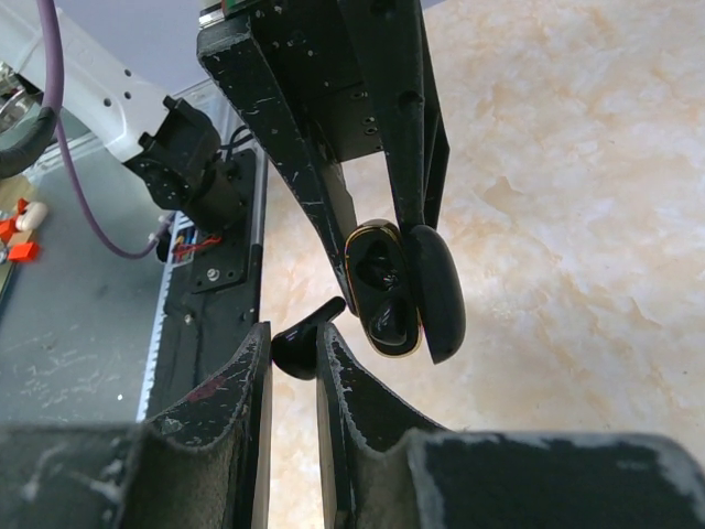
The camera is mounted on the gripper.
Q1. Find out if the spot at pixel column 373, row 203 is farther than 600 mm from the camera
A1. No

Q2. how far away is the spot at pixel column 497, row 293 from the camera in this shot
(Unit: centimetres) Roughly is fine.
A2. 39 cm

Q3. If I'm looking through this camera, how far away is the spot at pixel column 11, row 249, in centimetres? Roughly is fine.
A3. 69 cm

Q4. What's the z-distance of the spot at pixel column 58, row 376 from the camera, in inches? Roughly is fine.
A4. 21 in

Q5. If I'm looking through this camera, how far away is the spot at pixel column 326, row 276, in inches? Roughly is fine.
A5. 18 in

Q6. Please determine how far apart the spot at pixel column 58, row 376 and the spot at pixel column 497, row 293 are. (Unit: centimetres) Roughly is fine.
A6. 49 cm

